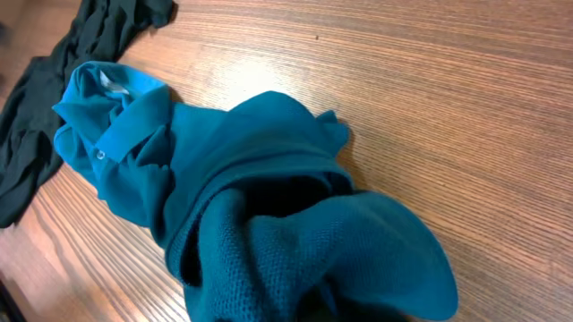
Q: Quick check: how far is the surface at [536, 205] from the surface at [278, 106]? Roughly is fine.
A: 21 centimeters
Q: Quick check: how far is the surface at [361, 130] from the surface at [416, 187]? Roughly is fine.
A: 7 centimeters
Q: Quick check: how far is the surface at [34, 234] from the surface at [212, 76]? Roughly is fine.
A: 38 centimeters
